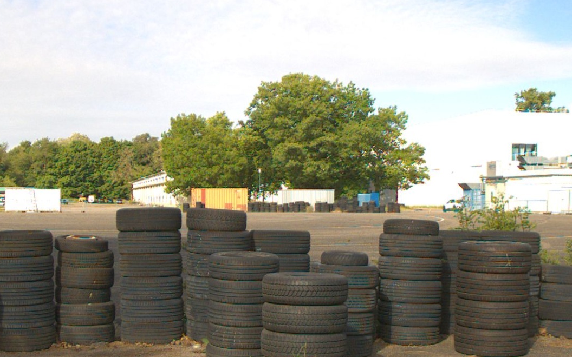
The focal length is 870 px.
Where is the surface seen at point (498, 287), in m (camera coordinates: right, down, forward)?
(1.95, 0.96, 8.22)

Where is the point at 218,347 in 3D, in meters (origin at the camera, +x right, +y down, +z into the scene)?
(-0.57, 1.37, 7.38)

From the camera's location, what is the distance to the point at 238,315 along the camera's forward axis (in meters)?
7.28

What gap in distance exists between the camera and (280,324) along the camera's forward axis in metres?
6.72

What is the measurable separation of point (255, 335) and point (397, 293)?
2.08m

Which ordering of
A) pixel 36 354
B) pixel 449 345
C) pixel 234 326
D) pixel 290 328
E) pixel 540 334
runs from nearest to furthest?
pixel 290 328, pixel 234 326, pixel 36 354, pixel 449 345, pixel 540 334

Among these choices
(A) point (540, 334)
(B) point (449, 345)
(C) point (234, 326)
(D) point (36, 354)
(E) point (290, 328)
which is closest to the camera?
(E) point (290, 328)

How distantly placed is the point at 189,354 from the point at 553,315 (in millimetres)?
4255

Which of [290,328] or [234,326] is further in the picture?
[234,326]

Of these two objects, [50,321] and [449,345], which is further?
[449,345]

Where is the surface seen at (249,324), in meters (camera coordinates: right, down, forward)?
(-0.30, 1.17, 7.26)

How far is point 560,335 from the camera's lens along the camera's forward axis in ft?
32.2

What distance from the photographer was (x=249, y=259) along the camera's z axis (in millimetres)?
7288

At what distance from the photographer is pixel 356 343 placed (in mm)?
8027

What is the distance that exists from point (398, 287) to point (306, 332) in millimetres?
2497

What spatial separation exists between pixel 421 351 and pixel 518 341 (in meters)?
0.88

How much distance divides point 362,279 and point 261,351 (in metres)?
1.30

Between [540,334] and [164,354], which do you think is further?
[540,334]

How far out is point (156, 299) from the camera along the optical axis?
8564 millimetres

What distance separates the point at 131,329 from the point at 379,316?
2.50m

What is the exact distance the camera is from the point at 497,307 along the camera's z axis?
8253 mm

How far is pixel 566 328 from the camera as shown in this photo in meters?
9.82

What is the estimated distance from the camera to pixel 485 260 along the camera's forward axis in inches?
329
